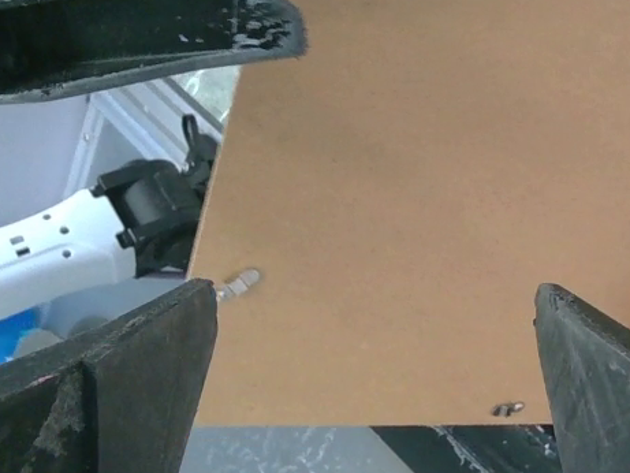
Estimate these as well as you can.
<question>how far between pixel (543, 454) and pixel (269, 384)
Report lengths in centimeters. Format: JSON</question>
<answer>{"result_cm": 25.4}</answer>
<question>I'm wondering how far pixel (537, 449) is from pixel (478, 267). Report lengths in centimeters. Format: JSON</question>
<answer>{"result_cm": 21.7}</answer>
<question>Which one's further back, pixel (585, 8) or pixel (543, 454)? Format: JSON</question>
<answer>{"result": "pixel (543, 454)"}</answer>
